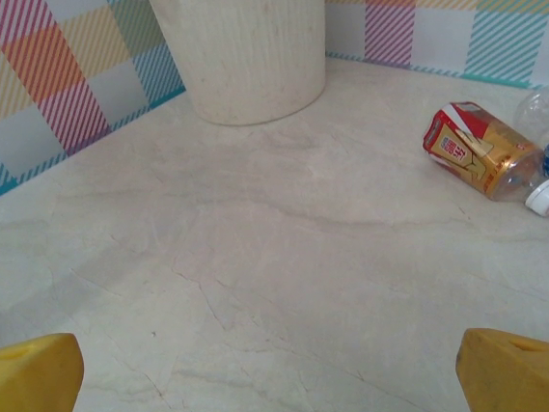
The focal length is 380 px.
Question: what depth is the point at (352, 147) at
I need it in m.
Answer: 0.471 m

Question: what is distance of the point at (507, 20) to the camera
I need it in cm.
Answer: 50.8 cm

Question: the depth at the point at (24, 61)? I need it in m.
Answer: 0.538 m

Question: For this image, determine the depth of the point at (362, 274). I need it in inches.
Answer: 13.0 in

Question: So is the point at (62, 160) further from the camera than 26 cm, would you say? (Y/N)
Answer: Y

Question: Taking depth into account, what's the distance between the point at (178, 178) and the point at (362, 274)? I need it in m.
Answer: 0.268 m

